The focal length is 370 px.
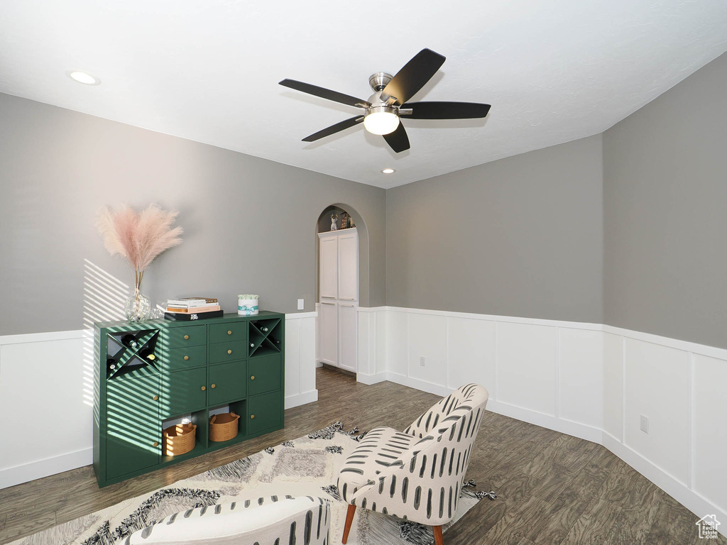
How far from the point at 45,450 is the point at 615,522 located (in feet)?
12.3

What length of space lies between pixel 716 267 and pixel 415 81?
6.63 ft

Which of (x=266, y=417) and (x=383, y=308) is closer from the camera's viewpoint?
(x=266, y=417)

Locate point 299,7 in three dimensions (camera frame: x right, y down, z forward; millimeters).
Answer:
(-293, -1221, 1713)

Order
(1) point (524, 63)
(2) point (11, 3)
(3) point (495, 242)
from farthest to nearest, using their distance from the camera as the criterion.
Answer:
(3) point (495, 242)
(1) point (524, 63)
(2) point (11, 3)

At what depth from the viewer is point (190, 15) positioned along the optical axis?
69.6 inches

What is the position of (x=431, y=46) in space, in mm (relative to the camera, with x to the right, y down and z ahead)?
(366, -1222, 2010)

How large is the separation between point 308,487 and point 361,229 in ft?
10.5

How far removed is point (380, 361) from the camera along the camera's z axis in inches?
199

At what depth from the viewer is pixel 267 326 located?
3.43 m

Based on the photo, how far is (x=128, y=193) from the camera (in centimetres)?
302

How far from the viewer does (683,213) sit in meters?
2.37

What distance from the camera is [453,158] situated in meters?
3.89

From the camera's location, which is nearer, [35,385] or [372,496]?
[372,496]

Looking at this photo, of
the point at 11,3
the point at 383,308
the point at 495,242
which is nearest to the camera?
the point at 11,3

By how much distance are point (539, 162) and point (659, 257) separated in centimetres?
145

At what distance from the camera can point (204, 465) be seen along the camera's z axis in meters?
2.80

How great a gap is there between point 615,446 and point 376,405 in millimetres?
2175

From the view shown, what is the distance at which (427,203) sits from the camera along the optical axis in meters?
4.62

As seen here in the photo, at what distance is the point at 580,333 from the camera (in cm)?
334

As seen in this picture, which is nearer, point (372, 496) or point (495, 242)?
point (372, 496)

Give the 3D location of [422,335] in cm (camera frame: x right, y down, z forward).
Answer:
(74, 79, 468)

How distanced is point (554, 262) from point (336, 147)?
2325mm
